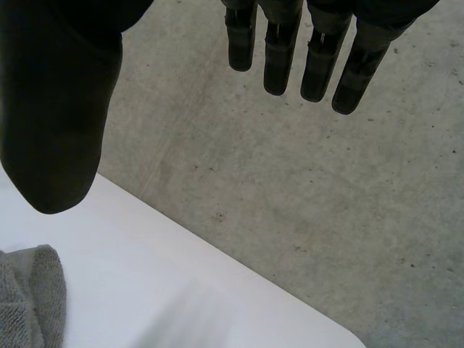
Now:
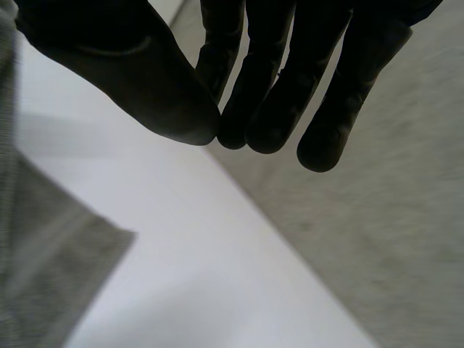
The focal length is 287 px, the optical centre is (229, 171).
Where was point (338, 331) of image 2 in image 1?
[276, 308]
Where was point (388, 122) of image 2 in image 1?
[265, 97]
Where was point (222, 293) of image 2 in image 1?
[147, 320]
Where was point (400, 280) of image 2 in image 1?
[314, 238]
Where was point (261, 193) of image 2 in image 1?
[164, 198]
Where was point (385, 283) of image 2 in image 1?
[302, 246]
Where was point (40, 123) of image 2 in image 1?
out of view
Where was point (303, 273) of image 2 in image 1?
[229, 265]
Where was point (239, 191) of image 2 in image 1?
[140, 204]
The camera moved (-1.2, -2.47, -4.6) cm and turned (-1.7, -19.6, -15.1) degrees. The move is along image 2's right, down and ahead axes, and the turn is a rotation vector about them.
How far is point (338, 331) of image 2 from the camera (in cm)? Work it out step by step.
Same point in image 1: (276, 308)
Lens distortion: small
Without the rotation = (276, 308) rotated by (1.7, 19.6, 15.1) degrees = (342, 332)
Parallax in x = 342 - 338 = 4 px, too small to triangulate
Depth by eye ≈ 59.8 cm
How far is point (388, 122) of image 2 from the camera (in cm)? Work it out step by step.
Same point in image 1: (265, 97)
Lens distortion: small
Without the rotation = (265, 97) rotated by (1.7, 19.6, 15.1) degrees = (396, 106)
Parallax in y = 106 - 122 = -16 px
Pixels from centre = 106 - 171 = -65 px
Depth = (focal length × move down - pixels from centre × move ahead) / parallax = (287 × (-2.47) - (-65) × (-4.6)) / (-16) = (-708.89 - 299) / (-16) = -1007.89 / (-16) = 63.0 cm
